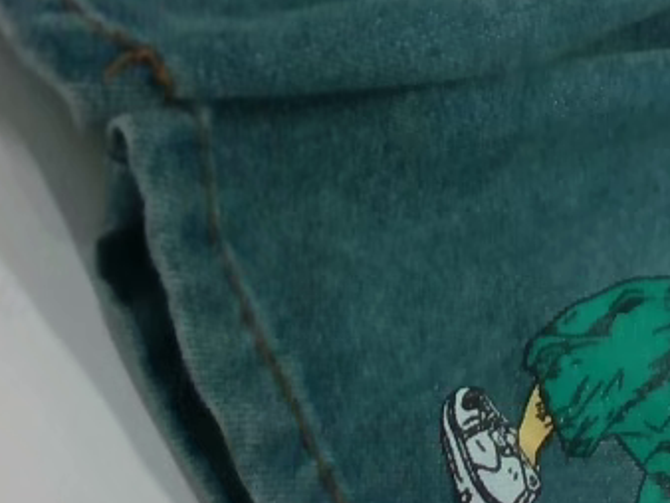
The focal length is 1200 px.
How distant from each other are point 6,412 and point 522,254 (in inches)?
4.03

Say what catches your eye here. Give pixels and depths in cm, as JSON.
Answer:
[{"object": "hems", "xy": [288, 383], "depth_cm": 18.8}]

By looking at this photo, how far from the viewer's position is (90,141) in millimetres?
191

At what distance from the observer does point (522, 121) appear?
226mm

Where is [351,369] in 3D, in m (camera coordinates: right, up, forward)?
(0.003, -0.019, 0.197)

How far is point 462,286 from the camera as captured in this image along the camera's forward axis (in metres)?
0.216

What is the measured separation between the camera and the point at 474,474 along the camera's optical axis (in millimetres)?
203

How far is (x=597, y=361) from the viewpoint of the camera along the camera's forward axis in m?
0.227

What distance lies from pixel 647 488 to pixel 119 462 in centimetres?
10.5

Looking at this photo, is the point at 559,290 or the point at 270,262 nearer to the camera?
the point at 270,262

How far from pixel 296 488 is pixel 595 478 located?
66 mm

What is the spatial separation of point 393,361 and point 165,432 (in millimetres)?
43

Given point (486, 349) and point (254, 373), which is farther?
point (486, 349)

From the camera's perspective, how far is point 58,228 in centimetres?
18.3

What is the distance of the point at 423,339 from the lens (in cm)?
20.7

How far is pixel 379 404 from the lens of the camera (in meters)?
0.198

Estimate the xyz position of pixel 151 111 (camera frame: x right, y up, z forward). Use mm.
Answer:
(-27, 20, 180)
